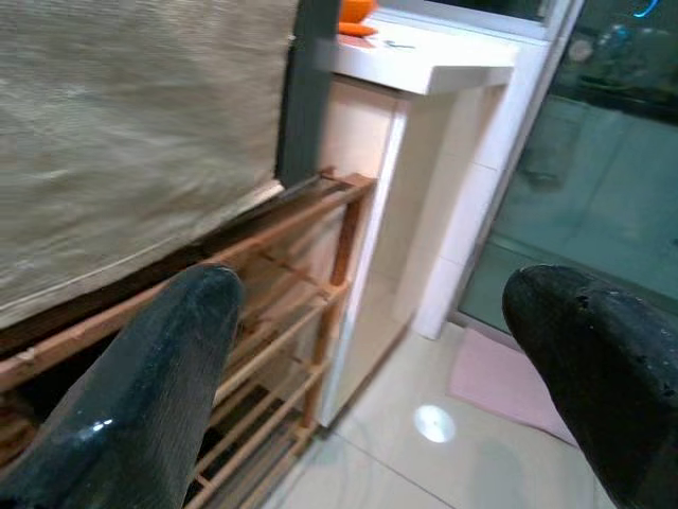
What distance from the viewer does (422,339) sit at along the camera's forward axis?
1.258 meters

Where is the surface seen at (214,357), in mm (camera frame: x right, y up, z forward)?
(-25, -21, 86)

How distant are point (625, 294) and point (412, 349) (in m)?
1.191

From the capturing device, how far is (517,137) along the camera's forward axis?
1019 mm

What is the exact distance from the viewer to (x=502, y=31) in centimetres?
95.6

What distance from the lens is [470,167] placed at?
1045mm

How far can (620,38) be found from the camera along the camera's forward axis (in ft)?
3.171

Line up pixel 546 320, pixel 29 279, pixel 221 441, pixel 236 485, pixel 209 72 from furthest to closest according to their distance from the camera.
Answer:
1. pixel 236 485
2. pixel 221 441
3. pixel 209 72
4. pixel 29 279
5. pixel 546 320

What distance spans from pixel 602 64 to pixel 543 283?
3.844 ft

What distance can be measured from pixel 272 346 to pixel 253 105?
330mm

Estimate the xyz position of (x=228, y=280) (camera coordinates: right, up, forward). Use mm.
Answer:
(-24, -6, 93)

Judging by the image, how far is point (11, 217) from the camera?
217 millimetres

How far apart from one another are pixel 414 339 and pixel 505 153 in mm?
580

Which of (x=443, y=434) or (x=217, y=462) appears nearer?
(x=217, y=462)

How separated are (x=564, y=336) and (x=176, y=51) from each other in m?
0.273

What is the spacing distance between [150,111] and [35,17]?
7.4 centimetres

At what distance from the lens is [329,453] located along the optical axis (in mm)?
923

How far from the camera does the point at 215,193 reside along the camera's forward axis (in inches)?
13.54

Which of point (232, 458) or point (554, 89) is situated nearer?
point (232, 458)

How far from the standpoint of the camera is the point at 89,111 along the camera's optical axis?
0.758ft

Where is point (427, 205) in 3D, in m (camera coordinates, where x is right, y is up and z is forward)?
(0.177, 0.094, 0.858)

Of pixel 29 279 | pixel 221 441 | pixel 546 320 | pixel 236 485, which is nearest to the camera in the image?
pixel 546 320

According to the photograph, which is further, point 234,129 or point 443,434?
point 443,434
